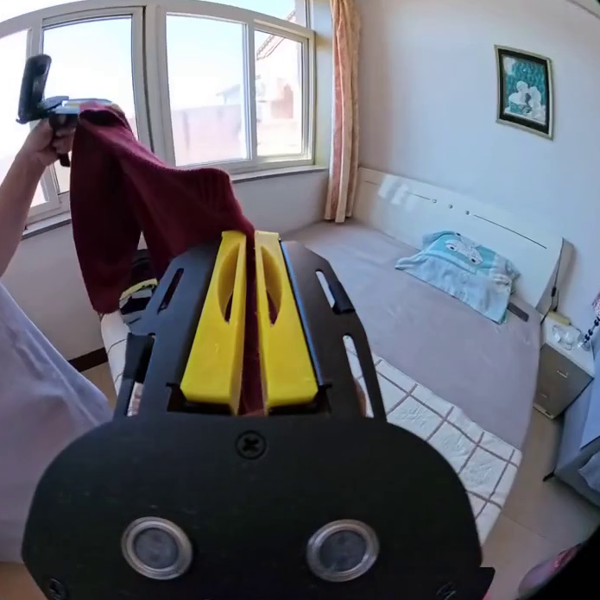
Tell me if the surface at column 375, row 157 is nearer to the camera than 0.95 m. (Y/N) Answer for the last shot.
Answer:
N
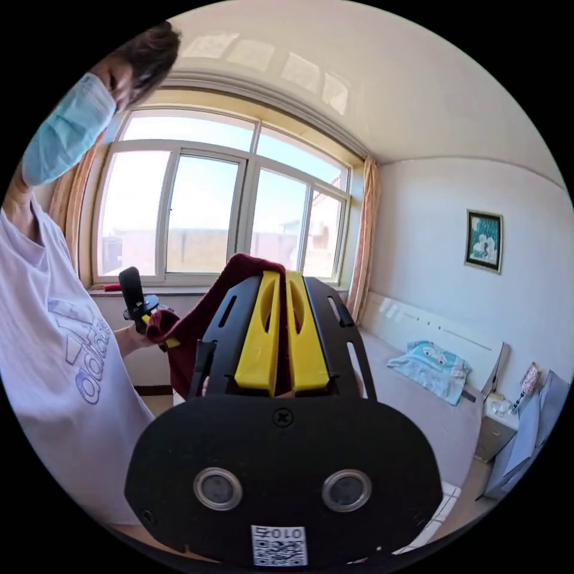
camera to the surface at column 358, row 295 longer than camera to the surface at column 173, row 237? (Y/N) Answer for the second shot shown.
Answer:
Y
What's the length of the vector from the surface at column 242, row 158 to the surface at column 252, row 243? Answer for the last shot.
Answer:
Close to 0.84 m.
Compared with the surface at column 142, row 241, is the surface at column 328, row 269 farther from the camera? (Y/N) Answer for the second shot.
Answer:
Y
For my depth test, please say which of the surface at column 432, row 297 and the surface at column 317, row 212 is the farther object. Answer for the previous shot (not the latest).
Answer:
My answer is the surface at column 317, row 212.
